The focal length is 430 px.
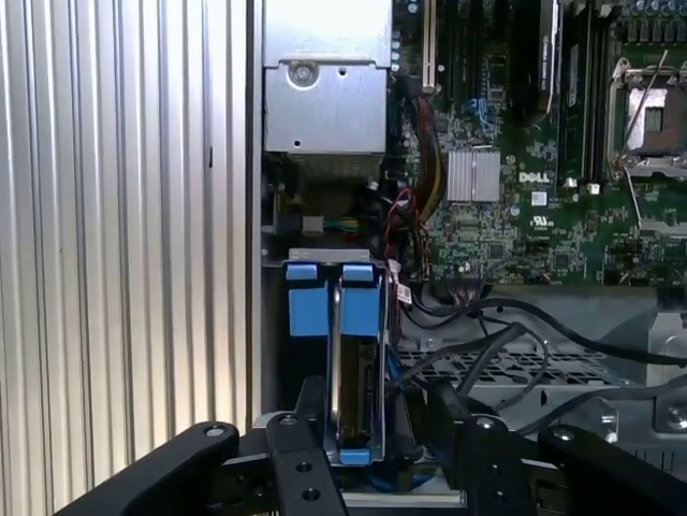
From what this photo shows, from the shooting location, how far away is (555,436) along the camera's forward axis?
10.5 centimetres

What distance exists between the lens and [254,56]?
214 millimetres

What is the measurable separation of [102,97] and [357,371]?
1.114ft

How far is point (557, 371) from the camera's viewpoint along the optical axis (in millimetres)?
328

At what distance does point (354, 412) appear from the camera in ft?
0.803

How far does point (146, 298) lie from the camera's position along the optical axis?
0.392m

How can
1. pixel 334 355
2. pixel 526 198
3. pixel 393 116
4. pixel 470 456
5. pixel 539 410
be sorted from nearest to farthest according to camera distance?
pixel 470 456 → pixel 334 355 → pixel 539 410 → pixel 393 116 → pixel 526 198

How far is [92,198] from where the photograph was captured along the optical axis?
38.5cm

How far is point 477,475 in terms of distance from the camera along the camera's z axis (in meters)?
0.091

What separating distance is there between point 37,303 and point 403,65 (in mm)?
394

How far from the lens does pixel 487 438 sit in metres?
0.108

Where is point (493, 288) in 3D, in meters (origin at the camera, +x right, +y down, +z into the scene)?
(0.135, 0.022, 0.382)

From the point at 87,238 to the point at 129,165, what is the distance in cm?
7.7

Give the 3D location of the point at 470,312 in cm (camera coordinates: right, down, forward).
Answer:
(11.1, 4.2, 36.7)

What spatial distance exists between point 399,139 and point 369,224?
8.9 cm

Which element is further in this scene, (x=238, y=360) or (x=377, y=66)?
(x=238, y=360)

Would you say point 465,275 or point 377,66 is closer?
point 377,66

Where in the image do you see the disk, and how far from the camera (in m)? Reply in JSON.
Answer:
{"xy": [357, 387], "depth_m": 0.244}
